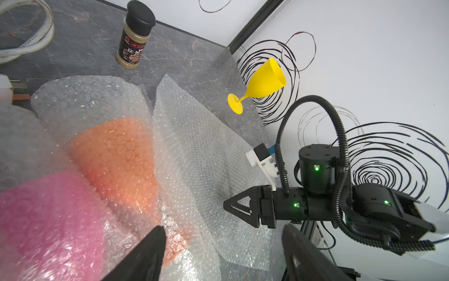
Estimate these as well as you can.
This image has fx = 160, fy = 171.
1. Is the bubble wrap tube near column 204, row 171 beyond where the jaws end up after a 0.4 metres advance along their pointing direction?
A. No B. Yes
A.
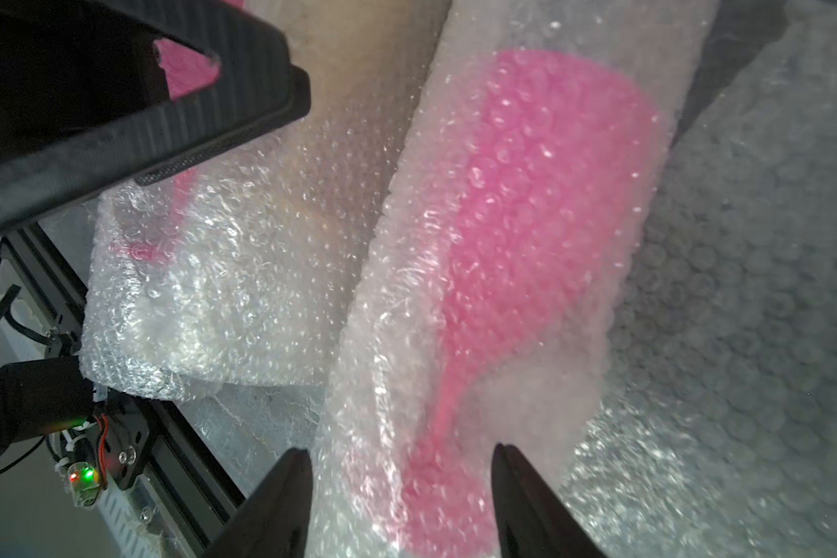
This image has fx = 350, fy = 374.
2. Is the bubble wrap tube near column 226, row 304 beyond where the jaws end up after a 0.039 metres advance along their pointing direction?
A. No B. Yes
B.
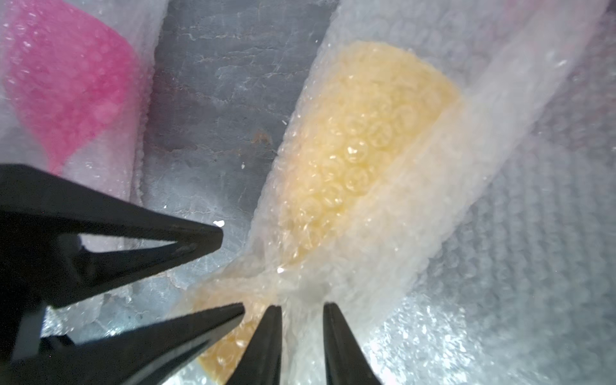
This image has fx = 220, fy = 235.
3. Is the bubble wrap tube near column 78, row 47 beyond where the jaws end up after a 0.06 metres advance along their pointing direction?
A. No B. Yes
B.
